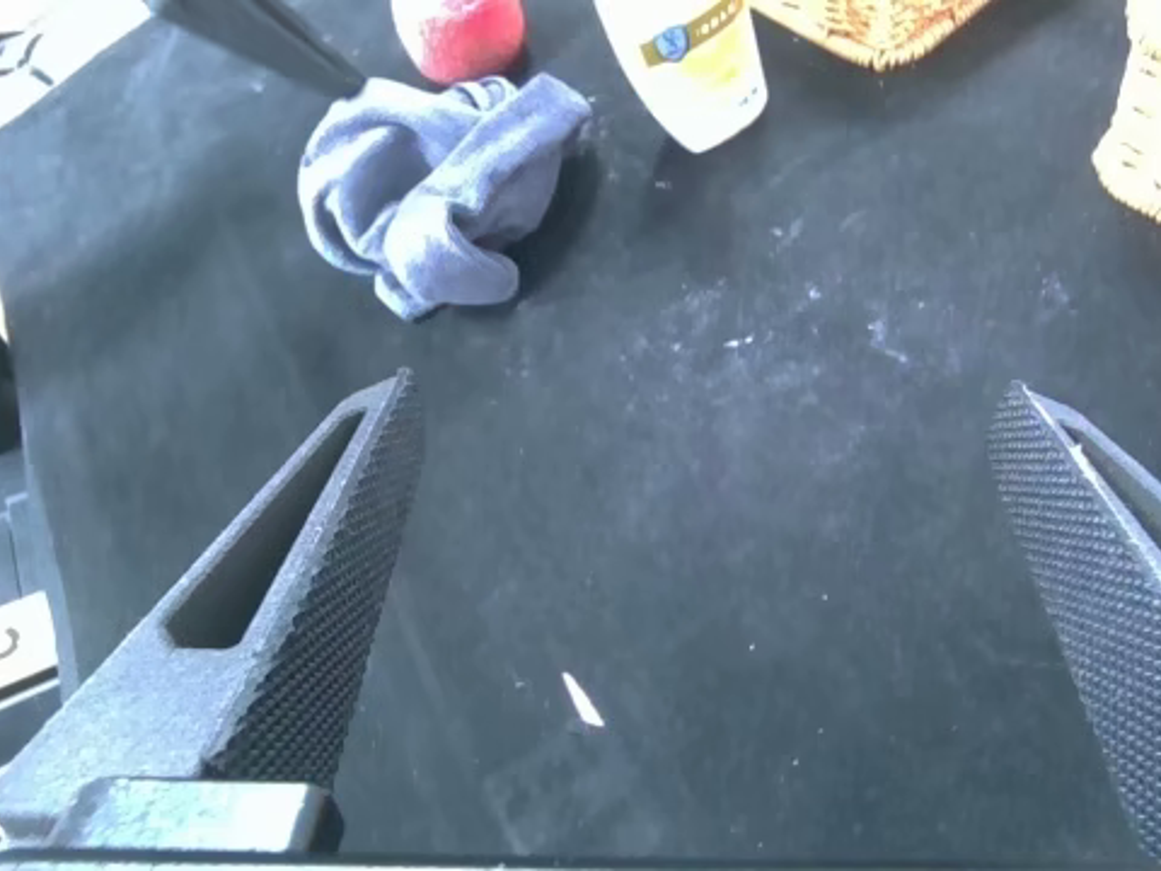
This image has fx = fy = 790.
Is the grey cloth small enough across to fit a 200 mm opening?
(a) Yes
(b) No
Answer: (a) Yes
